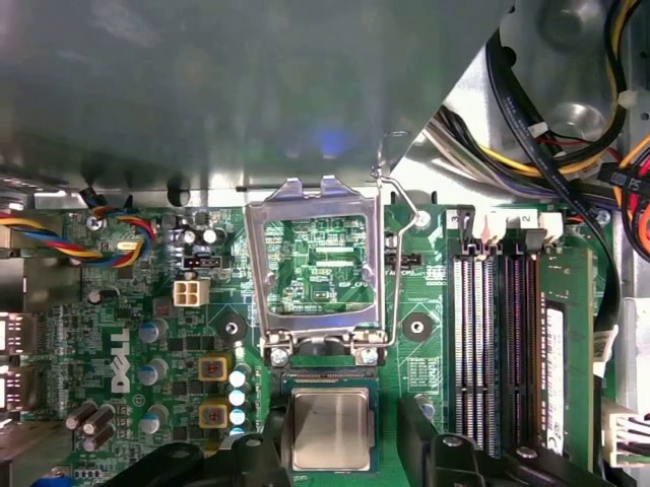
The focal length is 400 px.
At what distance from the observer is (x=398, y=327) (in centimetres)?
16.3

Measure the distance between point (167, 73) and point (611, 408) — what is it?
0.172m

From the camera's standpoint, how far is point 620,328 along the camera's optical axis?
169 millimetres

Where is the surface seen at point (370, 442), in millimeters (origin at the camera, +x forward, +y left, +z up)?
(158, -18, -77)

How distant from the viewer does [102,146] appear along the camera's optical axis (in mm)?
103

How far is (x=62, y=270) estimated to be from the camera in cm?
15.6

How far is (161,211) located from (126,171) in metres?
0.033

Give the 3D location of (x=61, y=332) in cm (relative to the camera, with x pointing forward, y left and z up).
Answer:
(16.5, 10.9, -3.5)

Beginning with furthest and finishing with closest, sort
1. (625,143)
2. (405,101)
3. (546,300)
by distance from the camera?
(625,143), (546,300), (405,101)

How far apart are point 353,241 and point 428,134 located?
51 mm

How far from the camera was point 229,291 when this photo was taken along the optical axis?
164mm

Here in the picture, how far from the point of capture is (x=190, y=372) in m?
0.164

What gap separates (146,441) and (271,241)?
0.098 meters

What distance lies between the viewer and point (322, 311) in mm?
163

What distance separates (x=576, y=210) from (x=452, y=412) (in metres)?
0.092

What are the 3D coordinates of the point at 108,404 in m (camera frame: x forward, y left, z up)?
(0.164, 0.090, -0.065)

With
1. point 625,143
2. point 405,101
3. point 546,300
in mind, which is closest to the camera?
point 405,101

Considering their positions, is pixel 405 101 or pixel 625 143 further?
pixel 625 143

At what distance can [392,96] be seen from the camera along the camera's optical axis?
0.238 feet

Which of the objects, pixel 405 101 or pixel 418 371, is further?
pixel 418 371

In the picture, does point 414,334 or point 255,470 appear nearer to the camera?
point 255,470

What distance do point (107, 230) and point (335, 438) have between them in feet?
0.412

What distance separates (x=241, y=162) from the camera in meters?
0.122
